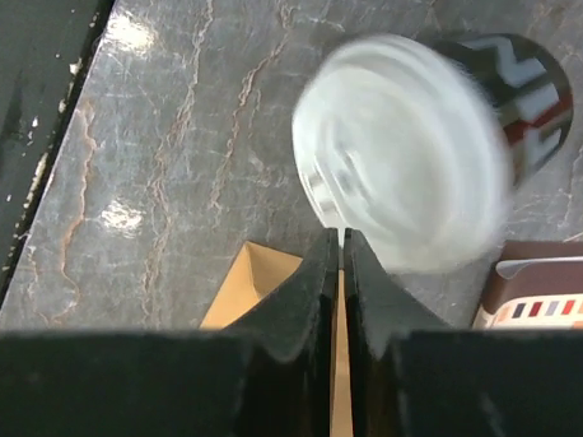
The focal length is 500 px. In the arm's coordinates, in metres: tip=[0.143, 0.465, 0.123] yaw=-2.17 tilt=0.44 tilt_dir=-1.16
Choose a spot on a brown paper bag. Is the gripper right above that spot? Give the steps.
Brown paper bag: at (261, 266)
Spot straight below the gripper: (287, 110)
Error right in the image ≈ -0.020 m
Error up in the image ≈ -0.080 m
Image right, in the arm's axes = (cos(yaw), sin(yaw)) = (cos(-2.17), sin(-2.17)) = (-0.564, -0.826)
Image up, in the arm's axes = (-sin(yaw), cos(yaw)) = (0.826, -0.564)
Move = error right · image right + error up · image up = -0.020 · (-0.564, -0.826) + (-0.080) · (0.826, -0.564) = (-0.055, 0.062) m
Target = tip + move = (0.143, 0.465) + (-0.055, 0.062) = (0.088, 0.527) m
Distance to move = √((-0.055)² + 0.062²) = 0.083 m
Lined up (within 0.02 m)? 0.083 ≥ 0.02, so no
